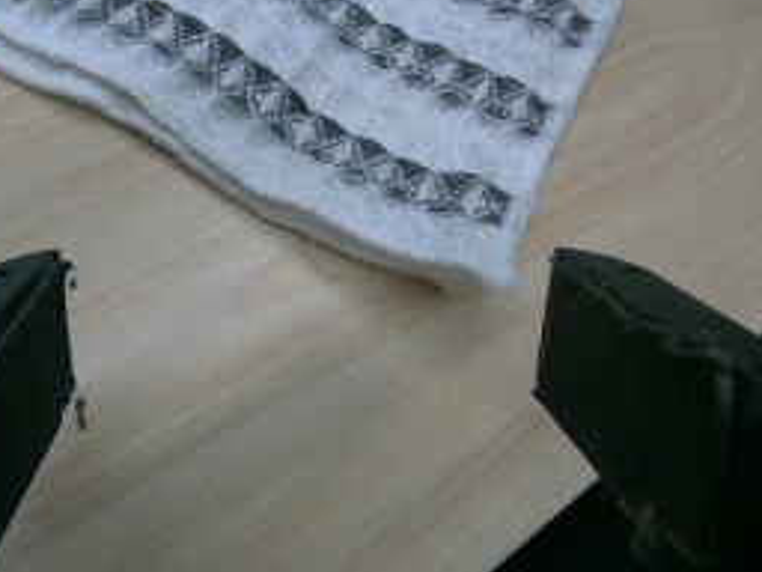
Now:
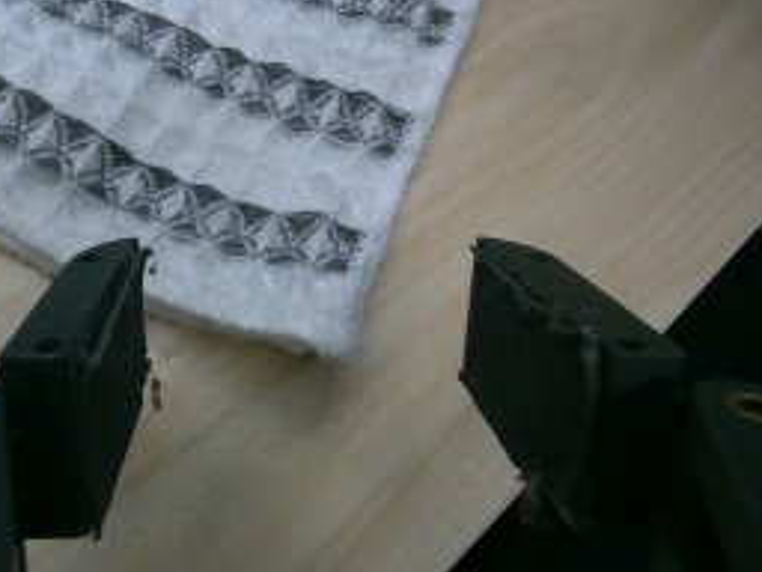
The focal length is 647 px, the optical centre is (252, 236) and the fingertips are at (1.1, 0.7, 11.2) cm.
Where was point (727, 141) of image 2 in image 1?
out of view
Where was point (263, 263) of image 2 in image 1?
[423, 211]
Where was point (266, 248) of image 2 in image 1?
[425, 198]
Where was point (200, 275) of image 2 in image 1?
[371, 212]
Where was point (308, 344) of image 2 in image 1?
[475, 276]
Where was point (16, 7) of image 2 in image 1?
out of view
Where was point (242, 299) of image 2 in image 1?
[409, 236]
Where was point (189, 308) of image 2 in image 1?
[363, 236]
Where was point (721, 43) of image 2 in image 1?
out of view
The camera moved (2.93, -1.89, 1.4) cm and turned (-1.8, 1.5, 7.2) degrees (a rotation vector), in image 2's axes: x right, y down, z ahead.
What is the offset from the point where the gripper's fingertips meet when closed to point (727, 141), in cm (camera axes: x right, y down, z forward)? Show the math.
Match in image 1: out of view, so can't triangulate
Depth ≈ 16.2 cm
Right of the camera = (x - centre x) × depth / focal length = (727 - 252) × 16.2 / 647 = 11.9 cm
Down from the camera = (y - centre y) × depth / focal length = (141 - 236) × 16.2 / 647 = -2.4 cm
Offset = (right, down, depth) - fingertips = (11.9, -2.4, 16.2) - (1.1, 0.7, 11.2) = (10.8, -3.1, 5.0) cm
Between the fingers? no
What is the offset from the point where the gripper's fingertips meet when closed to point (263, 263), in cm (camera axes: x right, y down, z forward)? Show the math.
Match in image 1: (423, 211)
Lens distortion: small
Corrected for the turn = (423, 211) rotated by (1.8, -1.5, -7.2) degrees = (400, 171)
Disparity in x = 400 - 263 = 137 px
Pixels from centre = 400 - 252 = 148 px
Depth = (focal length × move right - pixels from centre × move ahead) / disparity = (647 × 2.93 - 148 × 1.4) / 137 = (1895.71 - 207.2) / 137 = 1688.51 / 137 = 12.3 cm
Right of the camera = (x - centre x) × depth / focal length = (263 - 252) × 12.3 / 647 = 0.2 cm
Down from the camera = (y - centre y) × depth / focal length = (263 - 236) × 12.3 / 647 = 0.5 cm
Offset = (right, down, depth) - fingertips = (0.2, 0.5, 12.3) - (1.1, 0.7, 11.2) = (-0.9, -0.2, 1.1) cm
Between the fingers? maybe
